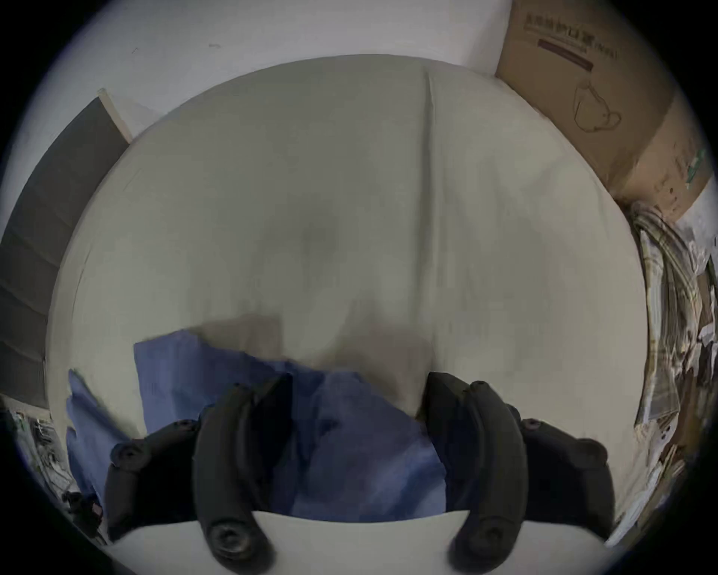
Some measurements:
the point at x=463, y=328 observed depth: 3.7 in
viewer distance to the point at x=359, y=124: 6.2 in
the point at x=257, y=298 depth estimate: 4.1 in
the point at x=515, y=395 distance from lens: 3.2 in
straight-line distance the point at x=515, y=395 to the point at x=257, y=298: 5.7 in
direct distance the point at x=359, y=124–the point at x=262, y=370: 8.2 in
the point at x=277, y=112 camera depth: 7.1 in
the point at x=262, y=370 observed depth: 4.1 in
